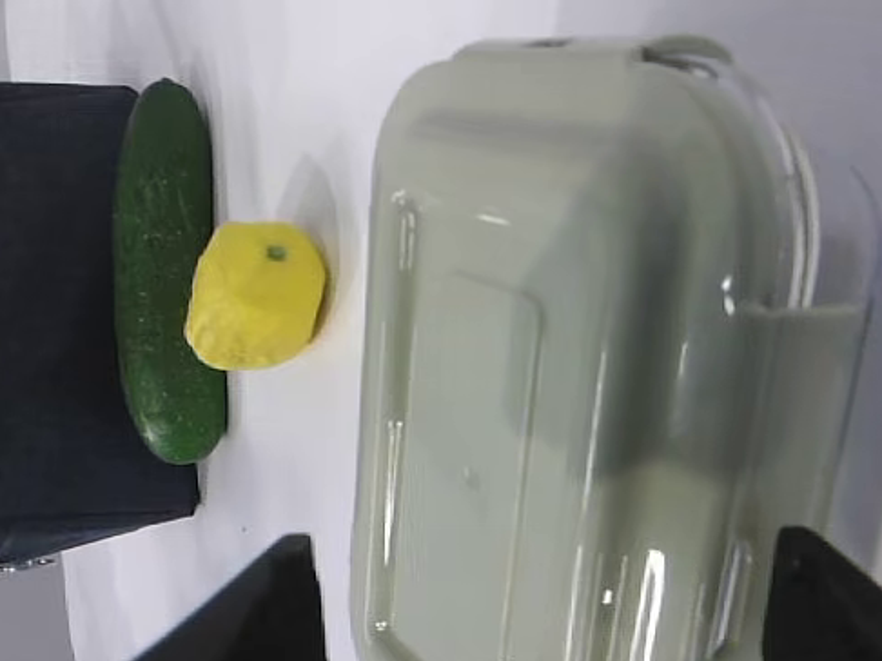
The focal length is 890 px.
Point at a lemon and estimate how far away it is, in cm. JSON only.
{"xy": [258, 289], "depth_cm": 30.4}
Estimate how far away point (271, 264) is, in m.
0.30
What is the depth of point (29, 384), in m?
0.41
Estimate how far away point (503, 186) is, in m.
0.14
